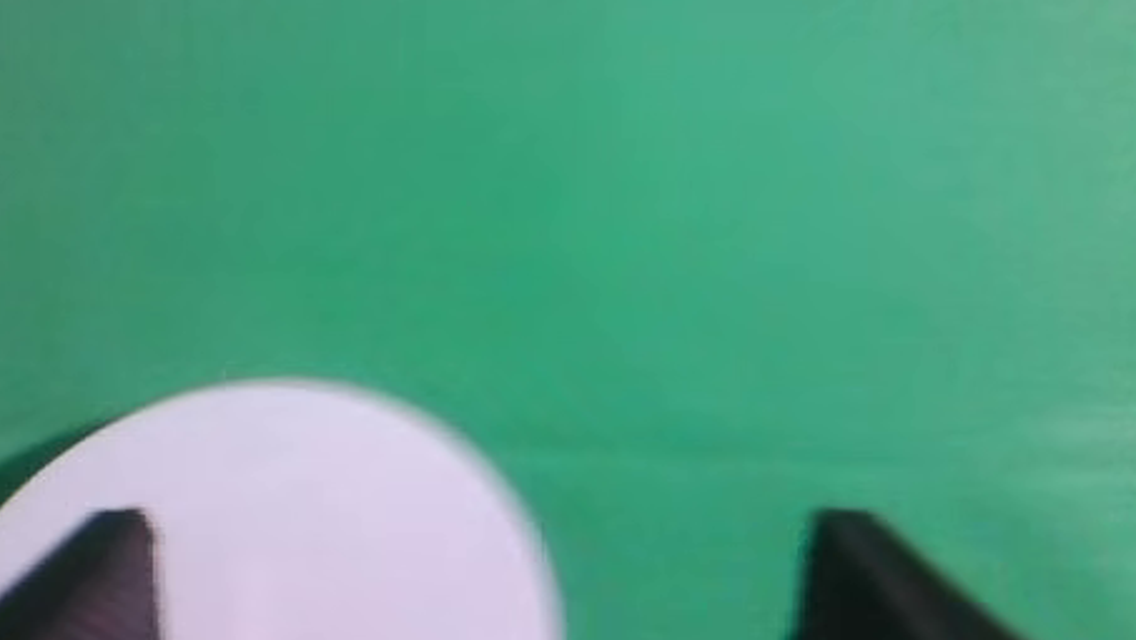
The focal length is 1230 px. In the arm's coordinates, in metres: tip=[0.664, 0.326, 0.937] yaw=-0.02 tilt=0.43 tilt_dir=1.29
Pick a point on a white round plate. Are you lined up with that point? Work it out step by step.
White round plate: pixel (362, 608)
Spot straight below the gripper: (409, 476)
Gap right in the picture: about -0.007 m
Gap up in the picture: about -0.025 m
Picture right, in the arm's axes = (cos(yaw), sin(yaw)) = (cos(-0.02), sin(-0.02)) = (1.000, -0.020)
Picture up, in the arm's axes = (-sin(yaw), cos(yaw)) = (0.020, 1.000)
Move = gap right * picture right + gap up * picture up = -0.007 * (1.000, -0.020) + (-0.025) * (0.020, 1.000) = (-0.007, -0.025) m
Target = tip + move = (0.664, 0.326) + (-0.007, -0.025) = (0.657, 0.301) m
Length of the move = sqrt((-0.007)^2 + (-0.025)^2) = 0.026 m
Lined up (within 0.02 m)? 0.026 >= 0.02, so no
